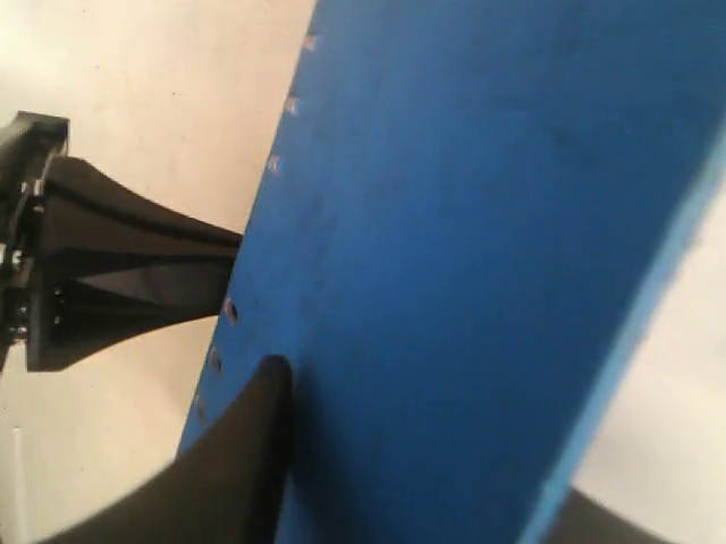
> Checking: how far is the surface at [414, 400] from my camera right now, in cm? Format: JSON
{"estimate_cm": 7.6}
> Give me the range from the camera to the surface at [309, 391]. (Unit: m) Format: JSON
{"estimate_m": 0.100}
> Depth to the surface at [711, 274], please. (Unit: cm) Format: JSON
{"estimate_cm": 11.5}
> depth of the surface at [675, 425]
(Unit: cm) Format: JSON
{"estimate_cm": 11.8}
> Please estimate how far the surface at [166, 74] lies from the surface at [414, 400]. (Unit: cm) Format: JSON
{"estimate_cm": 24.7}
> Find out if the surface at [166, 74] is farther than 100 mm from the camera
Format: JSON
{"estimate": true}
